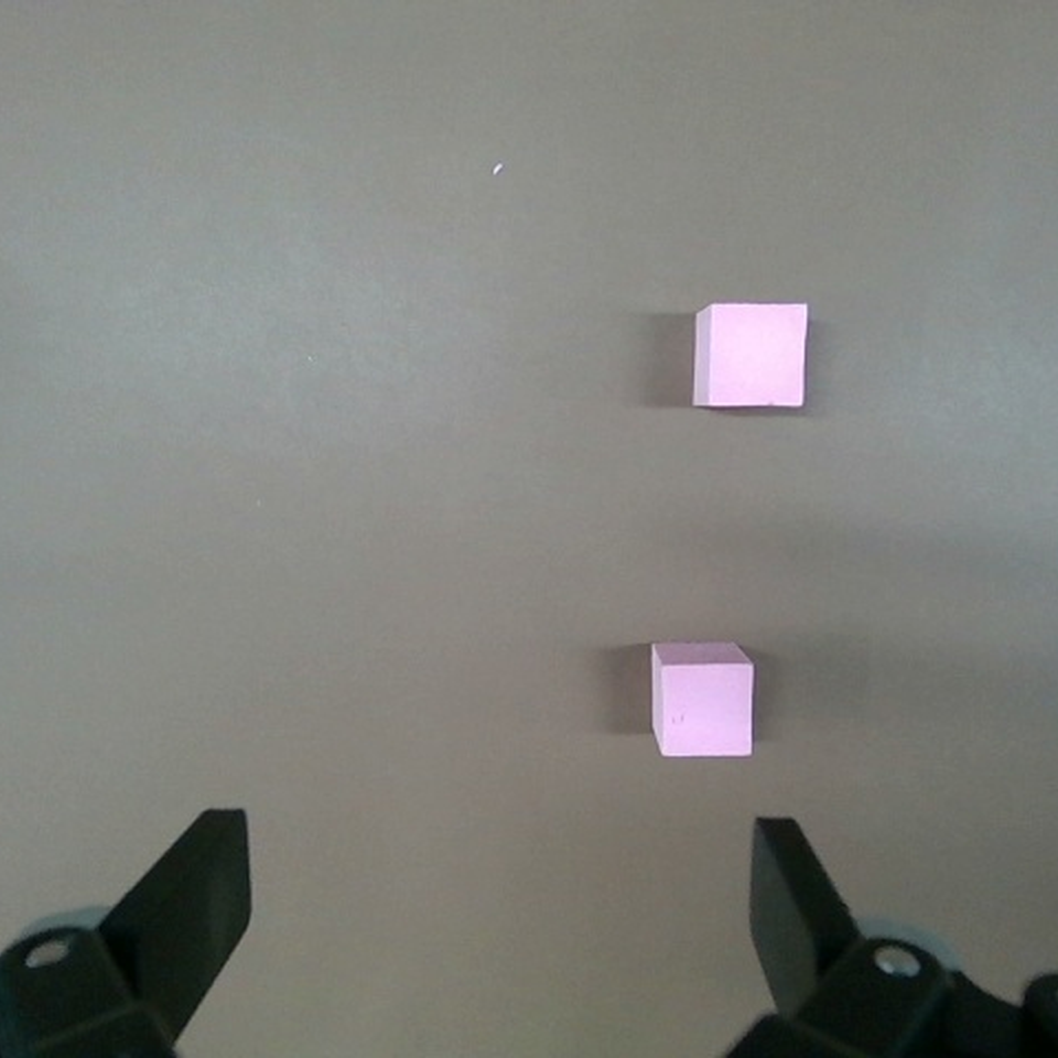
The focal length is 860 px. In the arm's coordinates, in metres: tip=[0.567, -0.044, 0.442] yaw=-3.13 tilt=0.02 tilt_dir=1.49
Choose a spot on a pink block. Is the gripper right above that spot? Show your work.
Pink block: pixel (748, 342)
Going straight down, the gripper lands at: (543, 559)
Gap right in the image ~ 0.132 m
Gap up in the image ~ 0.141 m
Image right, in the arm's axes = (cos(yaw), sin(yaw)) = (cos(-3.13), sin(-3.13)) = (-1.000, -0.012)
Image up, in the arm's axes = (-sin(yaw), cos(yaw)) = (0.012, -1.000)
Move = gap right * image right + gap up * image up = 0.132 * (-1.000, -0.012) + 0.141 * (0.012, -1.000) = (-0.130, -0.143) m
New position = tip + move = (0.567, -0.044) + (-0.130, -0.143) = (0.437, -0.187) m
Distance to move = sqrt((-0.130)**2 + (-0.143)**2) = 0.193 m
Lined up (within 0.02 m)? 0.193 >= 0.02, so no
